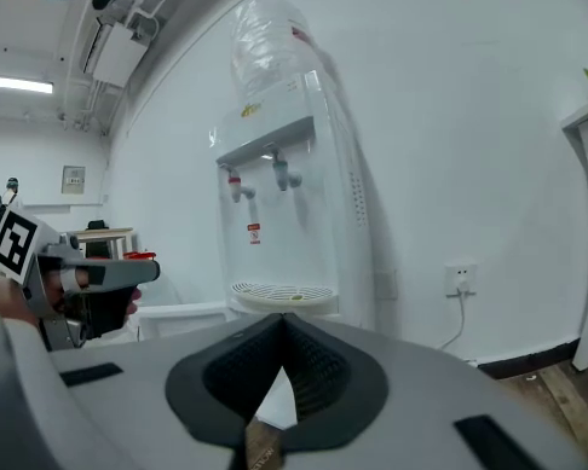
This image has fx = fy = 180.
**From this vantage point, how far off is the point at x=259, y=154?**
About 35cm.

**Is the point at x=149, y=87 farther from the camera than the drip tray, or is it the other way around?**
The point at x=149, y=87.

